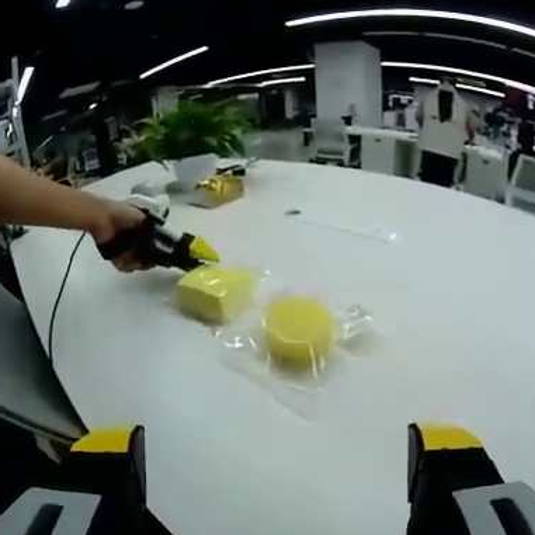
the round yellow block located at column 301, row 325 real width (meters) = 0.08
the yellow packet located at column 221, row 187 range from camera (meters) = 0.77
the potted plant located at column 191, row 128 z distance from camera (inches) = 31
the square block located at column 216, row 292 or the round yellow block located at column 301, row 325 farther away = square block
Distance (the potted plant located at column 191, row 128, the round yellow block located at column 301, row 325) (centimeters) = 77
